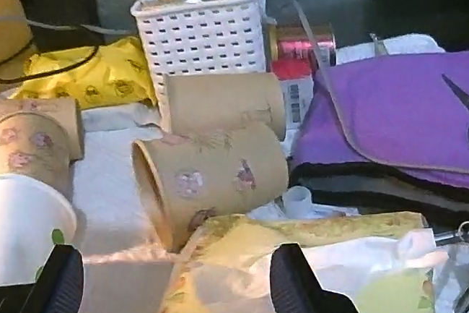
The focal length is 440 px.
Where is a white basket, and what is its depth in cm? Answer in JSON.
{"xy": [191, 37], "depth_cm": 33.9}
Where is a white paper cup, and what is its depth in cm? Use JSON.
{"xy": [15, 217], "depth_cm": 23.7}
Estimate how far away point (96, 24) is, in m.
0.478
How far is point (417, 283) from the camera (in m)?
0.156
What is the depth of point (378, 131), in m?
0.286
